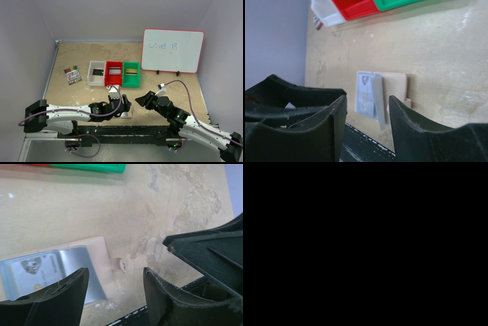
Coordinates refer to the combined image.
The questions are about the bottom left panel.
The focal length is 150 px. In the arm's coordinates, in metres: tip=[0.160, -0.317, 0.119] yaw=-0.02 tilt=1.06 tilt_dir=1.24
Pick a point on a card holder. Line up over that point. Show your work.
Card holder: pixel (62, 265)
Going straight down, the gripper lands at: (86, 269)
Offset right in the picture ≈ -0.039 m
Offset up in the picture ≈ 0.007 m
Picture right, in the arm's axes = (cos(yaw), sin(yaw)) = (cos(-0.02), sin(-0.02)) = (1.000, -0.020)
Picture up, in the arm's axes = (-sin(yaw), cos(yaw)) = (0.020, 1.000)
Move = offset right * picture right + offset up * picture up = -0.039 * (1.000, -0.020) + 0.007 * (0.020, 1.000) = (-0.039, 0.008) m
Goal = tip + move = (0.160, -0.317) + (-0.039, 0.008) = (0.121, -0.309) m
Length of the move = sqrt((-0.039)^2 + 0.008^2) = 0.040 m
Lined up before the move (within 0.02 m)? 0.040 >= 0.02, so no
